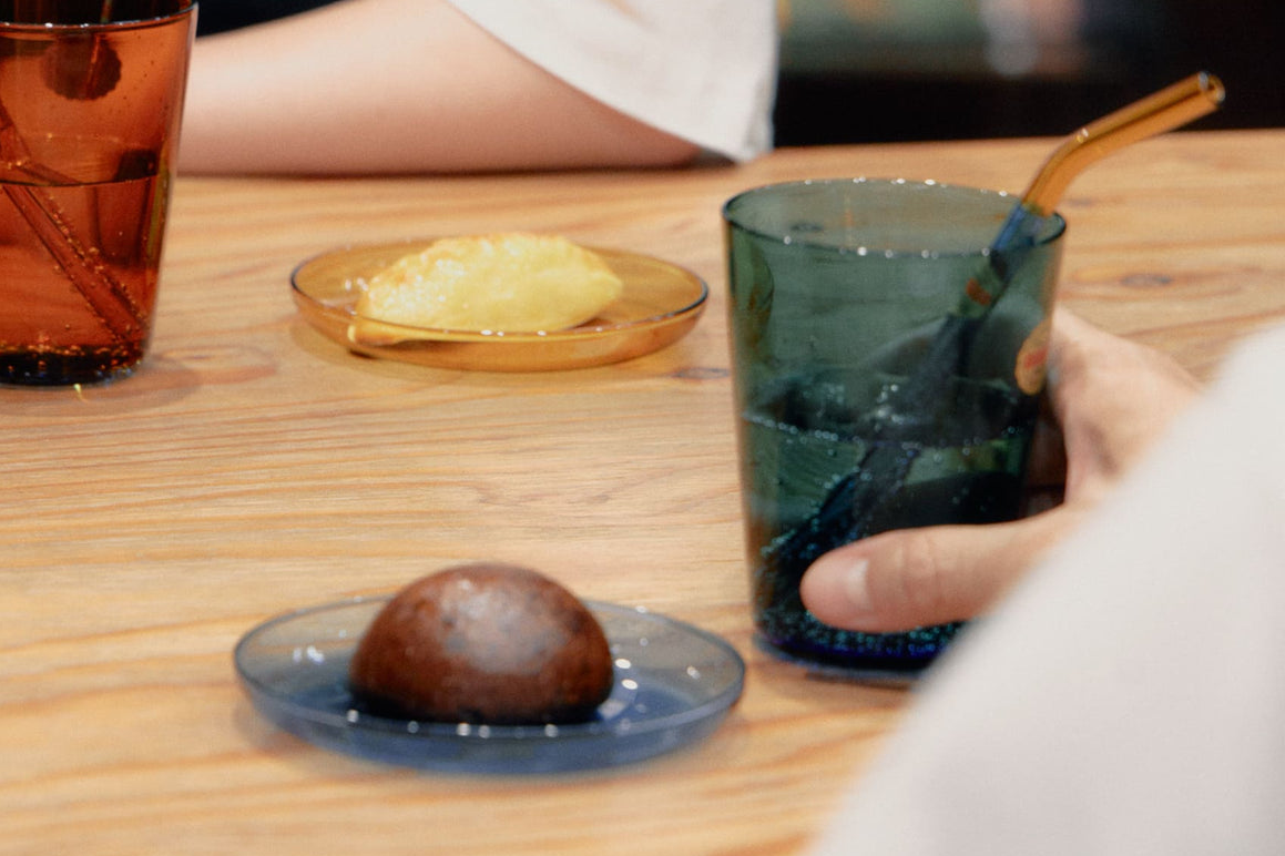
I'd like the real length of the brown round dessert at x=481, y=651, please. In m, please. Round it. 0.06 m
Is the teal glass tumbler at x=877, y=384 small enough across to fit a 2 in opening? No
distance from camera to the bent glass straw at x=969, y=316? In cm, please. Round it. 75 cm
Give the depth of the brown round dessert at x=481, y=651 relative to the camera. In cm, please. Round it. 70 cm
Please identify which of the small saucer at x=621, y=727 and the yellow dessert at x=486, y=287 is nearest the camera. The small saucer
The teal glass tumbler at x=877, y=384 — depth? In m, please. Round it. 0.76 m
